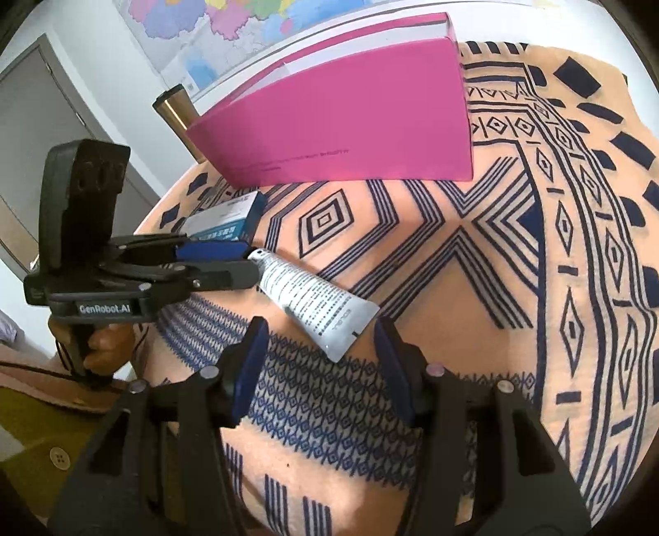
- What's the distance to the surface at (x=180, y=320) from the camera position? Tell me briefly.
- I'd say 199 millimeters.
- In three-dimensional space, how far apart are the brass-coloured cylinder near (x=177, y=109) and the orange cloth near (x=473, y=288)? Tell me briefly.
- The distance is about 582 millimeters.
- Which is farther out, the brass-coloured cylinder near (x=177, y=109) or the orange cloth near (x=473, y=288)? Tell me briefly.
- The brass-coloured cylinder, I'd say.
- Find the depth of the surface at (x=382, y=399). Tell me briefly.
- Roughly 102 millimeters.
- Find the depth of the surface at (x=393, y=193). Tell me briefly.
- 183 millimeters, roughly.
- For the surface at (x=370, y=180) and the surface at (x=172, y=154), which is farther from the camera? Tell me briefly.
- I'd go with the surface at (x=172, y=154).
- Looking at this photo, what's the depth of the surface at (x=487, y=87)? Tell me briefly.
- 222 millimeters from the camera.
